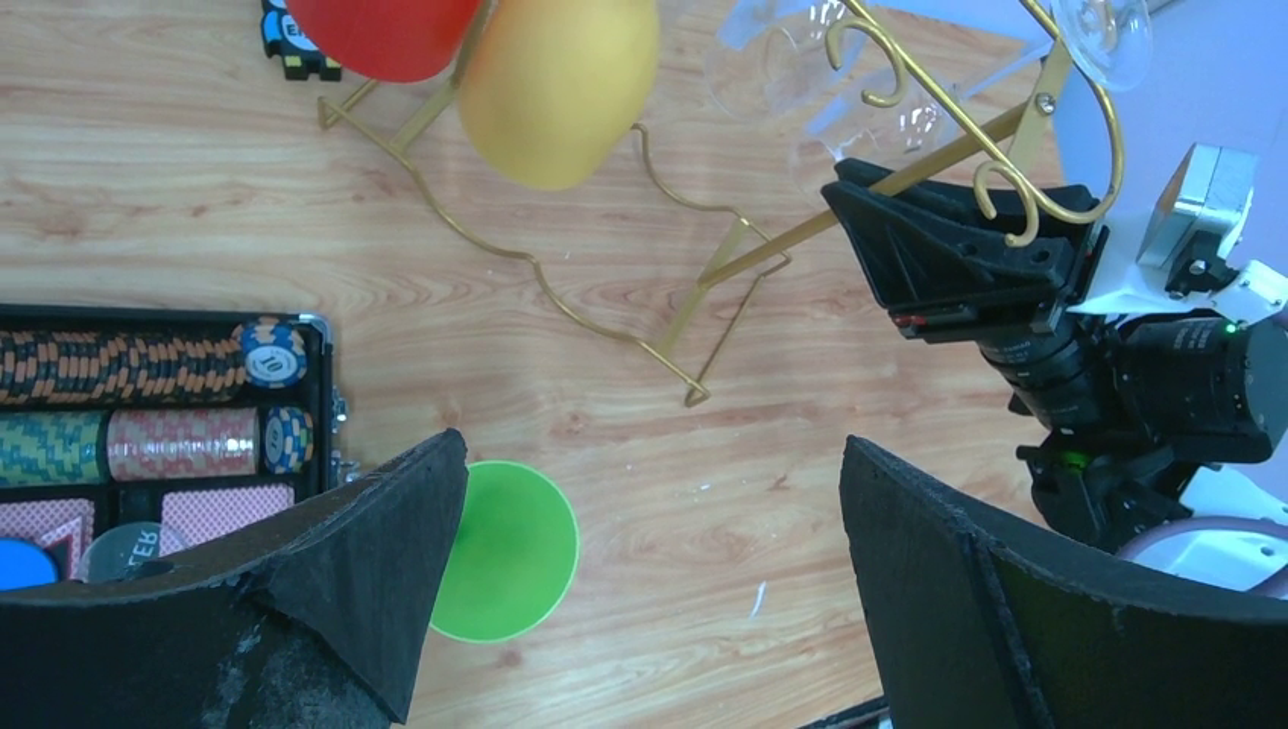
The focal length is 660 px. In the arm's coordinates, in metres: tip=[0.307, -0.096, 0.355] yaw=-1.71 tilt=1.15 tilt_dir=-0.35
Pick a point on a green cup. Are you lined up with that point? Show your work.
Green cup: at (512, 562)
Going straight down, the gripper lands at: (488, 480)
Offset right in the picture ≈ 0.020 m
Offset up in the picture ≈ -0.041 m
Picture right, in the arm's axes = (cos(yaw), sin(yaw)) = (cos(-1.71), sin(-1.71)) = (-0.139, -0.990)
Picture up, in the arm's axes = (-sin(yaw), cos(yaw)) = (0.990, -0.139)
Move = offset right × picture right + offset up × picture up = 0.020 × (-0.139, -0.990) + (-0.041) × (0.990, -0.139) = (-0.043, -0.014) m
Goal = tip + move = (0.307, -0.096) + (-0.043, -0.014) = (0.264, -0.110) m
Length of the move = √((-0.043)² + (-0.014)²) = 0.045 m
Lined up (within 0.02 m)? 0.045 ≥ 0.02, so no
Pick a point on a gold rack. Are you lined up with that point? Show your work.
Gold rack: at (1021, 125)
Going straight down, the gripper lands at: (488, 480)
Offset right in the picture ≈ 0.166 m
Offset up in the picture ≈ 0.136 m
Picture right, in the arm's axes = (cos(yaw), sin(yaw)) = (cos(-1.71), sin(-1.71)) = (-0.139, -0.990)
Picture up, in the arm's axes = (-sin(yaw), cos(yaw)) = (0.990, -0.139)
Move = offset right × picture right + offset up × picture up = 0.166 × (-0.139, -0.990) + 0.136 × (0.990, -0.139) = (0.112, -0.183) m
Goal = tip + move = (0.307, -0.096) + (0.112, -0.183) = (0.419, -0.279) m
Length of the move = √(0.112² + (-0.183)²) = 0.215 m
Lined up (within 0.02 m)? 0.215 ≥ 0.02, so no
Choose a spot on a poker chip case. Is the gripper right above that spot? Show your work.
Poker chip case: at (172, 409)
Going straight down, the gripper lands at: (488, 480)
Offset right in the picture ≈ -0.159 m
Offset up in the picture ≈ 0.041 m
Picture right, in the arm's axes = (cos(yaw), sin(yaw)) = (cos(-1.71), sin(-1.71)) = (-0.139, -0.990)
Picture up, in the arm's axes = (-sin(yaw), cos(yaw)) = (0.990, -0.139)
Move = offset right × picture right + offset up × picture up = -0.159 × (-0.139, -0.990) + 0.041 × (0.990, -0.139) = (0.063, 0.152) m
Goal = tip + move = (0.307, -0.096) + (0.063, 0.152) = (0.370, 0.056) m
Length of the move = √(0.063² + 0.152²) = 0.165 m
Lined up (within 0.02 m)? 0.165 ≥ 0.02, so no
